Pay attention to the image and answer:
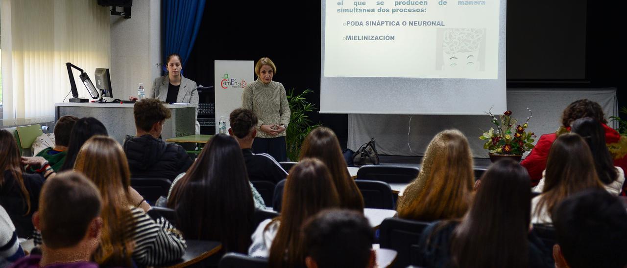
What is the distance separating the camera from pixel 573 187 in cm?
237

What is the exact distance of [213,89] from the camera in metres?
8.33

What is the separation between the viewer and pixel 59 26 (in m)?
6.67

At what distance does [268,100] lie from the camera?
17.9ft

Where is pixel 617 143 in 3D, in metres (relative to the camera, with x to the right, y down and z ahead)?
(1.89, 0.06, 3.78)

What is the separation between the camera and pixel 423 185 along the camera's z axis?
2416mm

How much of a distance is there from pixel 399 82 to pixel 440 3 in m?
1.01

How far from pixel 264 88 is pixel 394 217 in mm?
3295

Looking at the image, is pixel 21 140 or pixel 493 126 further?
pixel 493 126

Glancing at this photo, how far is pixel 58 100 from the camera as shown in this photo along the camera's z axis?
6688 mm

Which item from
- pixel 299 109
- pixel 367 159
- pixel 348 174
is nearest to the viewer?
pixel 348 174

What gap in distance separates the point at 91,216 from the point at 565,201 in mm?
1121

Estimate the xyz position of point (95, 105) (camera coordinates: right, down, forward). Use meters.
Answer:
(-1.82, -0.24, 5.08)

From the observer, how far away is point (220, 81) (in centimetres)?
707

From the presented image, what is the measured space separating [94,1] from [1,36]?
1.71m

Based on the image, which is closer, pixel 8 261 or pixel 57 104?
pixel 8 261

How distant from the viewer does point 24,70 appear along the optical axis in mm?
6090

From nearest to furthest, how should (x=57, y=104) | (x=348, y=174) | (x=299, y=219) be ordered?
(x=299, y=219) → (x=348, y=174) → (x=57, y=104)

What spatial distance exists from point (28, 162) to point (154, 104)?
90cm

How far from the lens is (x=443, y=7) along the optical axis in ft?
22.7

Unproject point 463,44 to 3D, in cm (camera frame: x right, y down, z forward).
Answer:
(169, -102, 689)

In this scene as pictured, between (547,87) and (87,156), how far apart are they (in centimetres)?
700

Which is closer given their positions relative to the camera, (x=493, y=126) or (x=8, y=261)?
(x=8, y=261)
